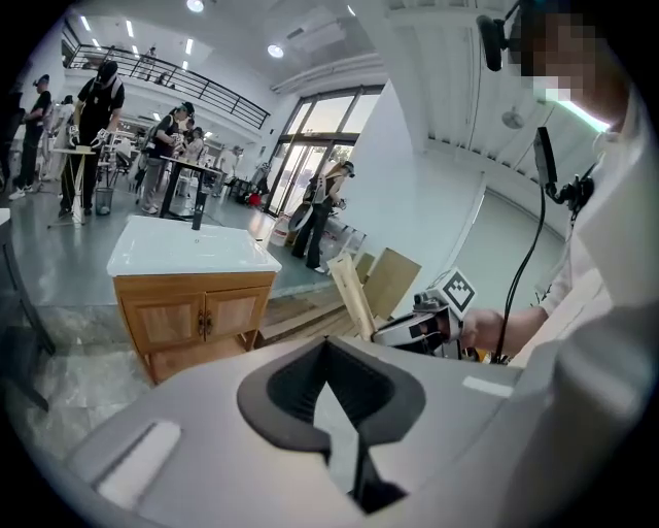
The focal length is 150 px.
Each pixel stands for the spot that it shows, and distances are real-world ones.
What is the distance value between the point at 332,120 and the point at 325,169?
1.56 m

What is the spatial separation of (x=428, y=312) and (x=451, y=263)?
2206mm

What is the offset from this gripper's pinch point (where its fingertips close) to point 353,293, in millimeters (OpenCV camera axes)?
(35, 0, 149)

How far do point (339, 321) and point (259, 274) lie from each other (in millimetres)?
1239

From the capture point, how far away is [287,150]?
4.06m

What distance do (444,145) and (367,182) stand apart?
1396mm

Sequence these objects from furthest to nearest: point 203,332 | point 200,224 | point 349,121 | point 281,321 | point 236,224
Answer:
1. point 349,121
2. point 236,224
3. point 281,321
4. point 200,224
5. point 203,332

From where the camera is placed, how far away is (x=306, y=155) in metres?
3.76

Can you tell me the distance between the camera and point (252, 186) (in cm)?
418.6

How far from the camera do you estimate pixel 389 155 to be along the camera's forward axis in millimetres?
2213

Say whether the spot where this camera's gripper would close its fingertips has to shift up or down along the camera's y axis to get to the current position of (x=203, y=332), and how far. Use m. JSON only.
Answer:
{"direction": "down", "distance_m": 0.233}

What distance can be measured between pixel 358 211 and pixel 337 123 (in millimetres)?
2740

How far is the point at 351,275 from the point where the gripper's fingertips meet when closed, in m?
0.17

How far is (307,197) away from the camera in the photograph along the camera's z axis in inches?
77.47

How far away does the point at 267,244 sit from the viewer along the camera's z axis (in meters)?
2.26

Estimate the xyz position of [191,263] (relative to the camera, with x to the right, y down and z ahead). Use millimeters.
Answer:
(-425, 4, 388)

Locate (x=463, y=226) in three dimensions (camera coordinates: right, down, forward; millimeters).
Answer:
(1854, -491, 1706)

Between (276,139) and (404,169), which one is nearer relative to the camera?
(404,169)

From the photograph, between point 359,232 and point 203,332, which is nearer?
point 203,332

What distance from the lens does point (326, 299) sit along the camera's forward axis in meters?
1.74

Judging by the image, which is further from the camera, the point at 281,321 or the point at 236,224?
the point at 236,224

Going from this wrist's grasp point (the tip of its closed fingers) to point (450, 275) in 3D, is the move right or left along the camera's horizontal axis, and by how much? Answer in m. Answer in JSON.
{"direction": "right", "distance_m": 0.193}

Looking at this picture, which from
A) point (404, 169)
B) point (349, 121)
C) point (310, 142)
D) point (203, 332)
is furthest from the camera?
point (310, 142)

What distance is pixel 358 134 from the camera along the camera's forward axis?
9.021 feet

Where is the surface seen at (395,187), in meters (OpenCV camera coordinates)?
(1.062, -1.183, 2.199)

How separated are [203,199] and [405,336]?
32.91 inches

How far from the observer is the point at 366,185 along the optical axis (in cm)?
245.9
